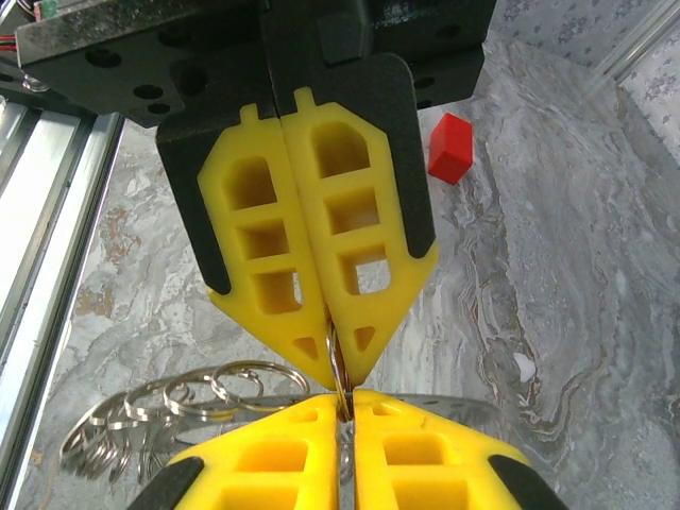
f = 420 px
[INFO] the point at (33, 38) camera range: 83 mm
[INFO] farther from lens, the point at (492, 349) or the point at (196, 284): the point at (492, 349)
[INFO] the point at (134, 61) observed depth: 87 mm
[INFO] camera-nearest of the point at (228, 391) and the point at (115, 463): the point at (115, 463)
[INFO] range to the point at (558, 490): 257 mm
